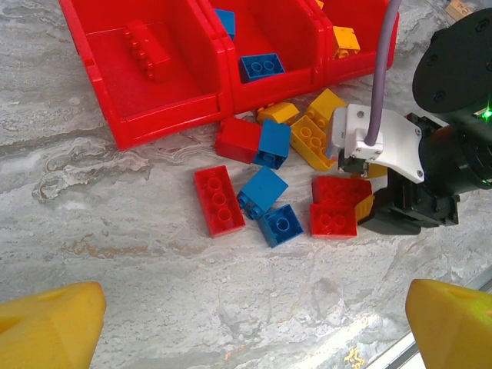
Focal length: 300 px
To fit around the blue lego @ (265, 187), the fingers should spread 3.1 cm.
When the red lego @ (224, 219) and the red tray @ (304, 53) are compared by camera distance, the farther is the red tray.
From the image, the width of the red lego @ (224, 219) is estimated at 3.3 cm.
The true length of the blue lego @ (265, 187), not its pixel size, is 4.7 cm.
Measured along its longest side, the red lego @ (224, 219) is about 6.5 cm.
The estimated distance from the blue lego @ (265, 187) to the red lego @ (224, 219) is 4.9 cm.
